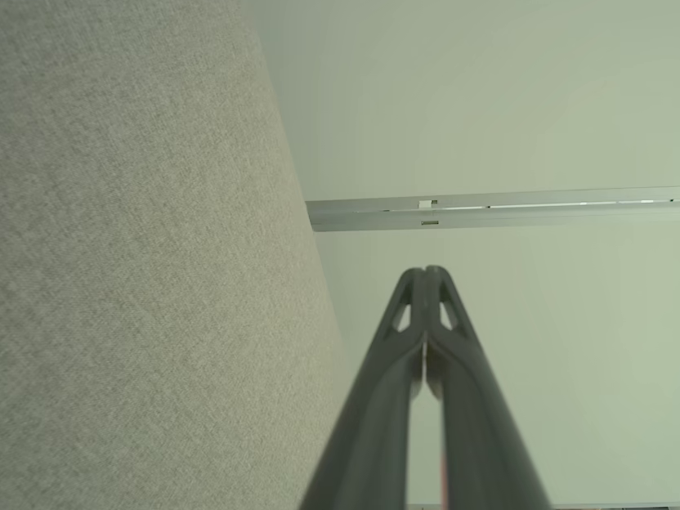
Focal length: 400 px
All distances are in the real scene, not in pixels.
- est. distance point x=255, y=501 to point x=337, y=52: 60 centimetres
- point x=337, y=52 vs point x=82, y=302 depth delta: 45 centimetres
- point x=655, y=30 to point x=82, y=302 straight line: 72 centimetres
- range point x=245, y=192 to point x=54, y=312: 16 centimetres
